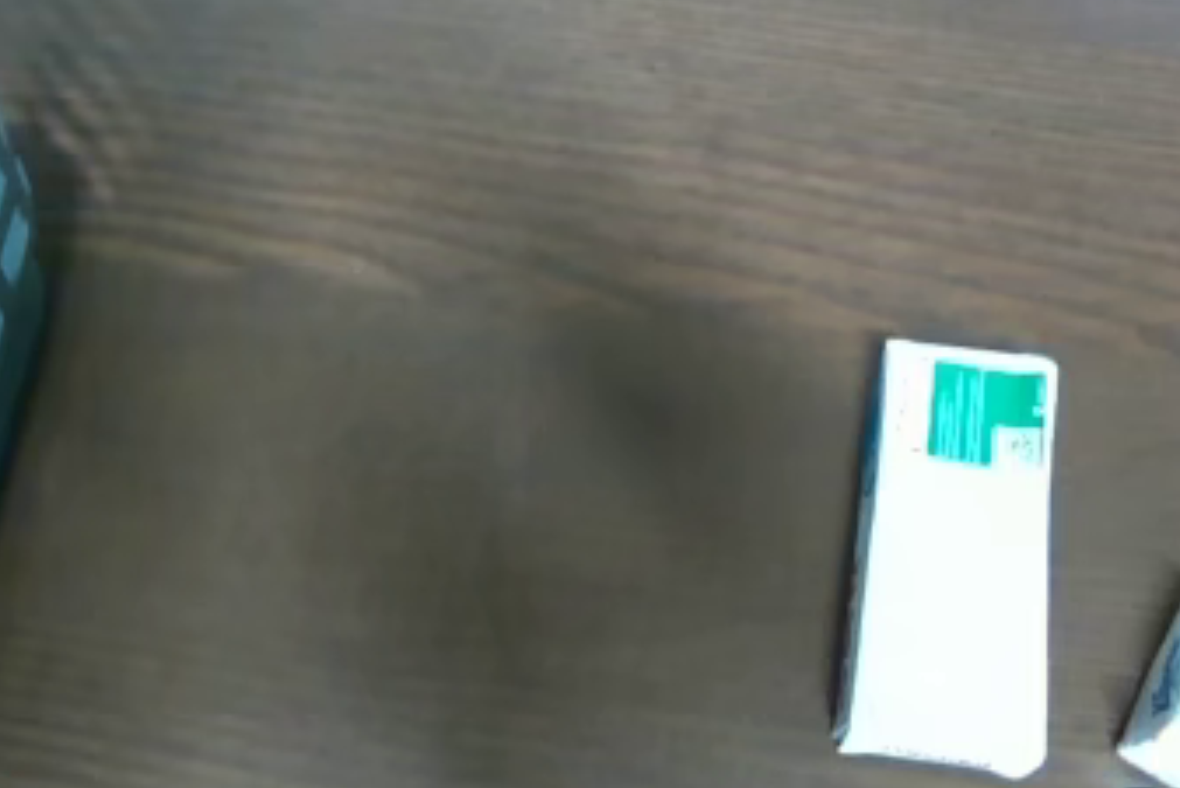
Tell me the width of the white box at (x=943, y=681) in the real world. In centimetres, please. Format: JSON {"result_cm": 5.2}
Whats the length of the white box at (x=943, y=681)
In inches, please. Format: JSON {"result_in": 4.8}
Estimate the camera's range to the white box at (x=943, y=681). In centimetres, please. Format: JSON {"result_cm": 30.3}
